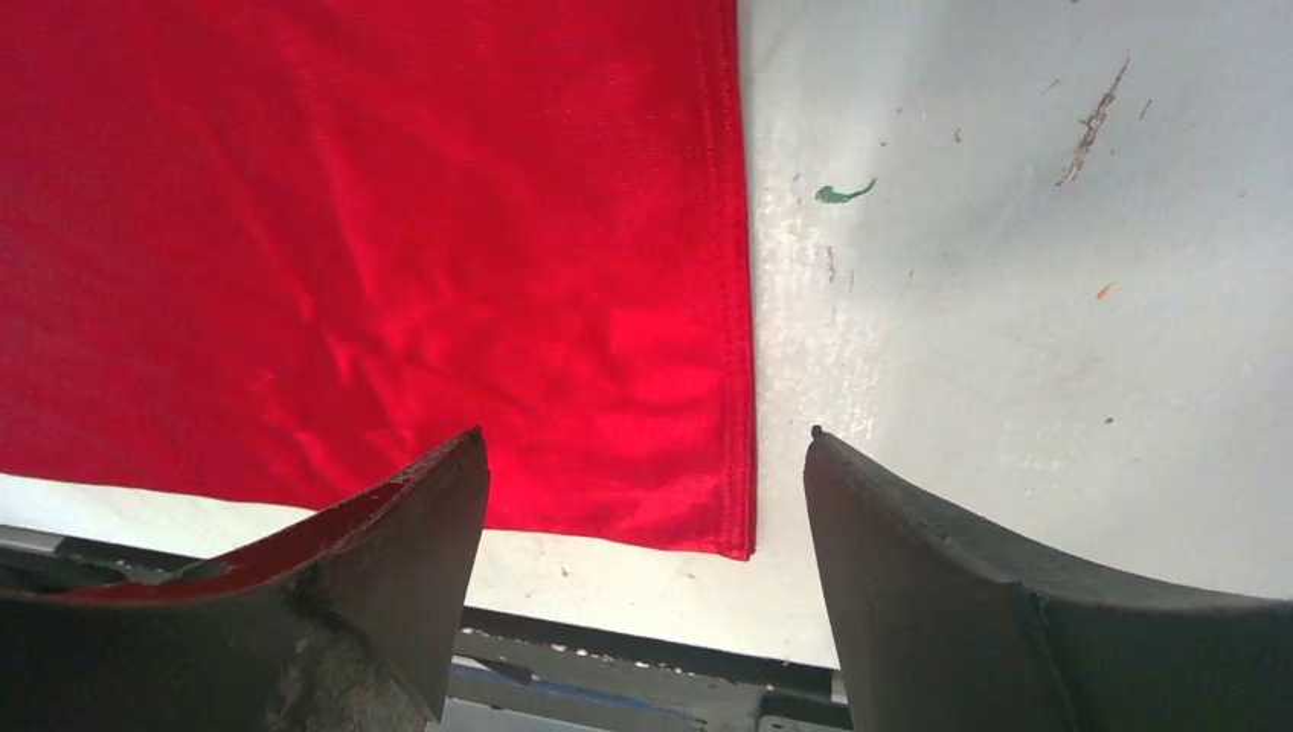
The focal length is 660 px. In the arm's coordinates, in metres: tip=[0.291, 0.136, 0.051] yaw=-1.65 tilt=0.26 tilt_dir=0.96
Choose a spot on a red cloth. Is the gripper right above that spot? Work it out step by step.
Red cloth: pixel (374, 212)
Spot straight below the gripper: (679, 329)
Offset right in the image ≈ -0.081 m
Offset up in the image ≈ 0.027 m
Image right, in the arm's axes = (cos(yaw), sin(yaw)) = (cos(-1.65), sin(-1.65)) = (-0.079, -0.997)
Image up, in the arm's axes = (-sin(yaw), cos(yaw)) = (0.997, -0.079)
Move = offset right · image right + offset up · image up = -0.081 · (-0.079, -0.997) + 0.027 · (0.997, -0.079) = (0.033, 0.079) m
Target = tip + move = (0.291, 0.136) + (0.033, 0.079) = (0.324, 0.215) m
Distance to move = √(0.033² + 0.079²) = 0.086 m
Lined up (within 0.02 m)? 0.086 ≥ 0.02, so no
